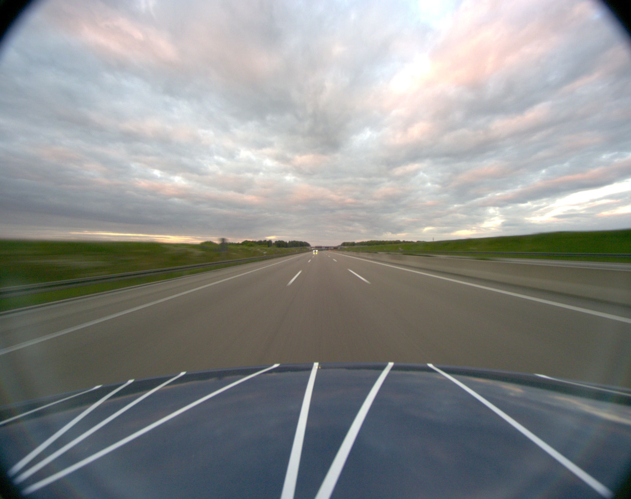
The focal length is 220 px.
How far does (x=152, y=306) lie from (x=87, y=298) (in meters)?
3.86

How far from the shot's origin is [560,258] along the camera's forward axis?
25.5 m

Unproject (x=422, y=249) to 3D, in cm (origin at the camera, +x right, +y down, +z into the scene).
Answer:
(3016, -77, 6353)

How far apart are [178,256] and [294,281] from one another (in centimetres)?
1386

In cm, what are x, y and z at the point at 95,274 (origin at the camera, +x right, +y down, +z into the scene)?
(-1223, 123, 1227)

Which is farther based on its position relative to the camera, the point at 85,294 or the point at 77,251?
the point at 77,251

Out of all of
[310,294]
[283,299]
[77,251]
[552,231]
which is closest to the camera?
[283,299]

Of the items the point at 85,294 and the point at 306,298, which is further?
the point at 85,294

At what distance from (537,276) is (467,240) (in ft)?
159

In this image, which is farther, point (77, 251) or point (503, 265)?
point (77, 251)

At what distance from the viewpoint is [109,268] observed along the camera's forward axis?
1341 cm

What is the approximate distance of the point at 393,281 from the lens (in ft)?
35.3

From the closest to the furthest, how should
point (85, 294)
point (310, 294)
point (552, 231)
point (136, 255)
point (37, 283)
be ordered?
point (310, 294) < point (85, 294) < point (37, 283) < point (136, 255) < point (552, 231)

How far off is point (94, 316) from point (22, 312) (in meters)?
2.85

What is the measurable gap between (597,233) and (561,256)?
26.5ft

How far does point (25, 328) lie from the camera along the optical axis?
5.34m

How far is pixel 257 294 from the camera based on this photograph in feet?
27.7

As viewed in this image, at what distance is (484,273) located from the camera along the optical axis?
9444 millimetres

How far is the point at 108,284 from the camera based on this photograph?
9.04 metres

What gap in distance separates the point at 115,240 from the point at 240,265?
1079 cm

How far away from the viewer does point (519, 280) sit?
7.82 m

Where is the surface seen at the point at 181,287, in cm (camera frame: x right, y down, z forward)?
(-654, 174, 1072)

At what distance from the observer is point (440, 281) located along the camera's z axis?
10.4 m
